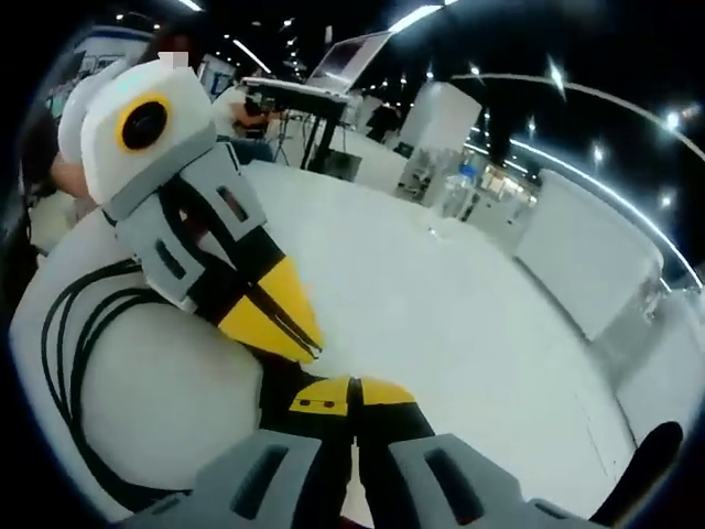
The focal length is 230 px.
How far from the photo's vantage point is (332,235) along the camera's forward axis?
0.265m

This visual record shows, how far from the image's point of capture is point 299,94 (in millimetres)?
427

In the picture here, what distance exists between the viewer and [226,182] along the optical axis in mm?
105

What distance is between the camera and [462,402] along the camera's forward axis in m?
0.139

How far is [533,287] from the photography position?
44.9 centimetres

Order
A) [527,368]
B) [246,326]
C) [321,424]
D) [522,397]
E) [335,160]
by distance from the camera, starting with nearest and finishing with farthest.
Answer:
1. [321,424]
2. [246,326]
3. [522,397]
4. [527,368]
5. [335,160]

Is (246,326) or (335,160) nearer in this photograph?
(246,326)

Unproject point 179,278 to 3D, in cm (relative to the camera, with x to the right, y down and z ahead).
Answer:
(-8.7, 0.6, 8.6)

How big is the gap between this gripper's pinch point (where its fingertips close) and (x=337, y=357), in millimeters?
29

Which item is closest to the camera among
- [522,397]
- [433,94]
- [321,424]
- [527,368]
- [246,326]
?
[321,424]

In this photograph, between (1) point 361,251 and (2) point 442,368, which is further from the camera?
(1) point 361,251

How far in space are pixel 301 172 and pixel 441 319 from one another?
1.241ft

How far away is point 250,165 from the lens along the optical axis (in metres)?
0.366

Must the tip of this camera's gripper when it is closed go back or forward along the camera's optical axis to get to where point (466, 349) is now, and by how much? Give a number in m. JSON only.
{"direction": "forward", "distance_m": 0.062}

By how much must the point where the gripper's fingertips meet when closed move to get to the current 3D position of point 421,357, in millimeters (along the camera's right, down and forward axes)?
(33, 15, 36)

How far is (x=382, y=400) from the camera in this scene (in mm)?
79

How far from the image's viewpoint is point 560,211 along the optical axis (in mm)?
420

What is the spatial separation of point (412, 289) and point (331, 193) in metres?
0.235

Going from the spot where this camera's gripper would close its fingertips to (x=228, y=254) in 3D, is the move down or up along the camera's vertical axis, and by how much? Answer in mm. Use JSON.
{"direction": "up", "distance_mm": 61}

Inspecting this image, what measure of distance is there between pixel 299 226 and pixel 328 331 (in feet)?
0.462

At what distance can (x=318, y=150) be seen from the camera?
28.28 inches

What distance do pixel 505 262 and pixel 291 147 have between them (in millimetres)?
1571

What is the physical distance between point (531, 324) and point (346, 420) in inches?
13.88

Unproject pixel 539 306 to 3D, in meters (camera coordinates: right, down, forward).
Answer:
(0.352, 0.083, 0.363)

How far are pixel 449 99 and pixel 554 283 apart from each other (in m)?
4.483

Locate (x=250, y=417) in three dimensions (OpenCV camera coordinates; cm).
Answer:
(-5.5, 7.4, 8.7)
